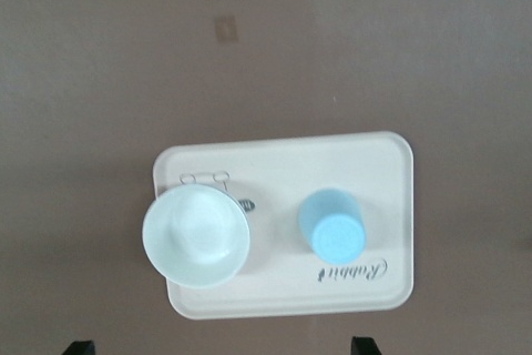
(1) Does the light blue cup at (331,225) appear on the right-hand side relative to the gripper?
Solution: yes
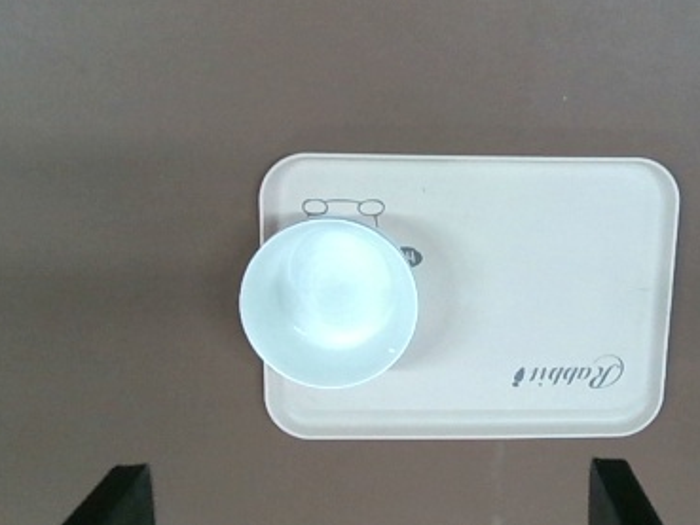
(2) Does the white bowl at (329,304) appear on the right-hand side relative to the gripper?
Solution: no
